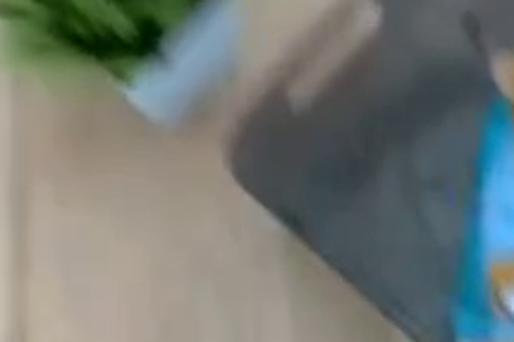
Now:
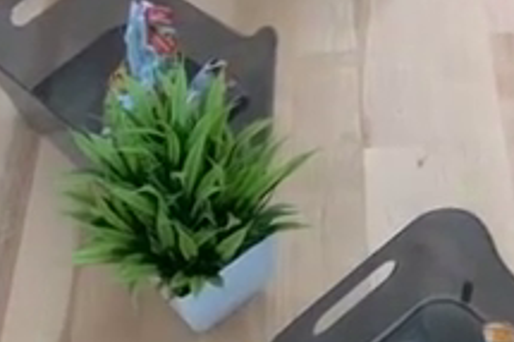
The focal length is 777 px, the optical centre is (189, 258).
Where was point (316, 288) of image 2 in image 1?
[296, 54]
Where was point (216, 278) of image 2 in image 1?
[163, 56]
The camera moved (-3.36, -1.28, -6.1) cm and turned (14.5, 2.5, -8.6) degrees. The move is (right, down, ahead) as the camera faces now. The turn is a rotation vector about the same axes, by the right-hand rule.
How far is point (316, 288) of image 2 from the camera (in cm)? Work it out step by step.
In image 1: (296, 54)
Lens distortion: small
Without the rotation = (296, 54) rotated by (-14.5, -2.5, 8.6) degrees = (273, 270)
Shift in x = 273 - 316 = -43 px
Pixels from centre = 273 - 189 = 84 px
Depth = (focal length * move right - pixels from centre * move ahead) / shift = (777 * (-3.36) - 84 * (-6.1)) / (-43) = (-2610.72 - (-512.4)) / (-43) = -2098.32 / (-43) = 48.8 cm
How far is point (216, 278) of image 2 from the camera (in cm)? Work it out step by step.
In image 1: (163, 56)
Lens distortion: small
Without the rotation = (163, 56) rotated by (-14.5, -2.5, 8.6) degrees = (145, 252)
Shift in x = 145 - 216 = -71 px
Pixels from centre = 145 - 189 = -44 px
Depth = (focal length * move right - pixels from centre * move ahead) / shift = (777 * (-3.36) - (-44) * (-6.1)) / (-71) = (-2610.72 - 268.4) / (-71) = -2879.12 / (-71) = 40.6 cm
